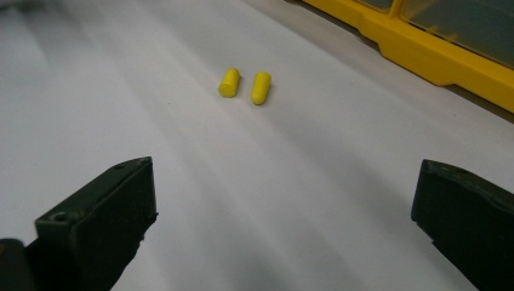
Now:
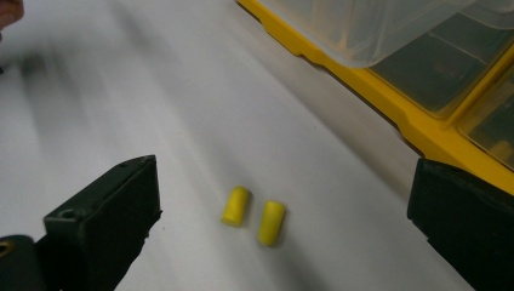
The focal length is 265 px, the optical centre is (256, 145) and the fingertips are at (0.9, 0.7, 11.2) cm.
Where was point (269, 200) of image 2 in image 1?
[258, 72]
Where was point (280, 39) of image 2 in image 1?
out of view
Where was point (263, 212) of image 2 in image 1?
[254, 81]
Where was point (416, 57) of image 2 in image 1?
out of view
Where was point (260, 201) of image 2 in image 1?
[249, 78]
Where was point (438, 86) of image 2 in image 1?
out of view
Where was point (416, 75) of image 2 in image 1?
out of view
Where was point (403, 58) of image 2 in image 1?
out of view
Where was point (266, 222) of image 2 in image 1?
[257, 84]
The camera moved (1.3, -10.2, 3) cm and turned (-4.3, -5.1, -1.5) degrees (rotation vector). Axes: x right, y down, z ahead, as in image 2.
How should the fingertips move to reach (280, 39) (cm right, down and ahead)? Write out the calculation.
In image 1: out of view, so can't triangulate
Depth by eye ≈ 24.4 cm
Right of the camera = (x − centre x) × depth / focal length = (280 − 256) × 24.4 / 265 = 2.2 cm
Down from the camera = (y − centre y) × depth / focal length = (39 − 145) × 24.4 / 265 = -9.8 cm
From the fingertips = (right, down, depth) − fingertips = (2.2, -9.8, 24.4) − (0.9, 0.7, 11.2) = (1.3, -10.5, 13.2) cm
Would the fingertips close on that exact spot? no
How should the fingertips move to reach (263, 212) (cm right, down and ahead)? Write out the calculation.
In image 1: (254, 81)
Lens distortion: small
Without the rotation = (254, 81) rotated by (4.3, 5.1, 1.5) degrees = (280, 60)
Disparity in y = 60 − 212 = -152 px
Pixels from centre = 60 − 145 = -85 px
Depth = (focal length × move down − pixels from centre × move ahead) / disparity = (265 × (-10.2) − (-85) × 3) / (-152) = (-2703 − (-255)) / (-152) = -2448 / (-152) = 16.1 cm
Right of the camera = (x − centre x) × depth / focal length = (263 − 256) × 16.1 / 265 = 0.4 cm
Down from the camera = (y − centre y) × depth / focal length = (212 − 145) × 16.1 / 265 = 4.1 cm
From the fingertips = (right, down, depth) − fingertips = (0.4, 4.1, 16.1) − (0.9, 0.7, 11.2) = (-0.5, 3.4, 4.9) cm
Would the fingertips close on that exact spot? no
